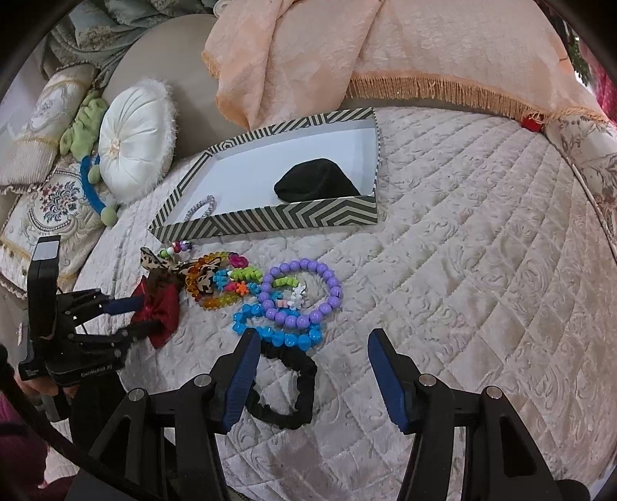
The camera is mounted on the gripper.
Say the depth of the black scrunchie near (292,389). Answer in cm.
Roughly 15.1 cm

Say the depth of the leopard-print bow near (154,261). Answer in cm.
Roughly 25.2 cm

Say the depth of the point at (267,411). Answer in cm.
Roughly 13.4 cm

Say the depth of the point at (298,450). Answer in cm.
Roughly 12.9 cm

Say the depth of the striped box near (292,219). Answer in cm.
Roughly 22.7 cm

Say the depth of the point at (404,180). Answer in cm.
Roughly 23.6 cm

